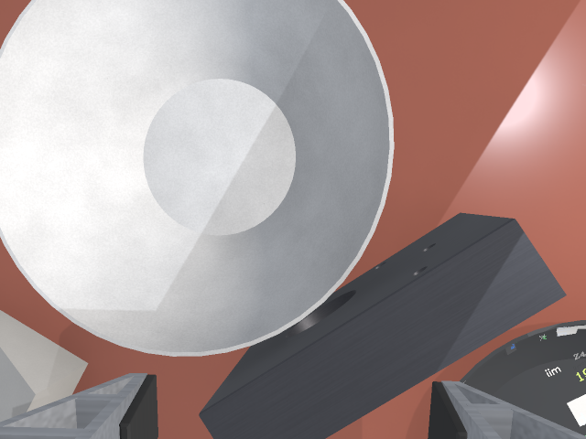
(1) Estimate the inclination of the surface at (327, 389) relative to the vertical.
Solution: 90°.
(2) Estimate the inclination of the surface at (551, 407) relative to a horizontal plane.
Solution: 0°.
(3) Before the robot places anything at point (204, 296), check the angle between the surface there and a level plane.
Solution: 54°.
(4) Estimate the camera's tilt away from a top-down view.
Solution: 7°.
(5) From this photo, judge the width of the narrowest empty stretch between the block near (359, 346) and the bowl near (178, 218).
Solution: 0.5cm.
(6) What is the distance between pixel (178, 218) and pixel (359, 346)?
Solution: 12.7cm.
